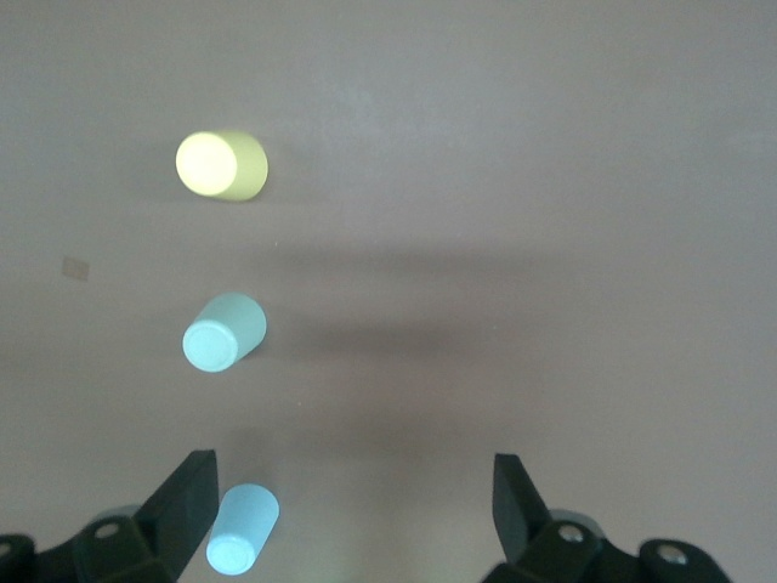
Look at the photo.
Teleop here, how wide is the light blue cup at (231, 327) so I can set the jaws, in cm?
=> Around 6.3 cm.
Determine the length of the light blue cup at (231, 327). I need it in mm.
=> Around 100 mm.
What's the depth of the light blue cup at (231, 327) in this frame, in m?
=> Around 0.482 m.
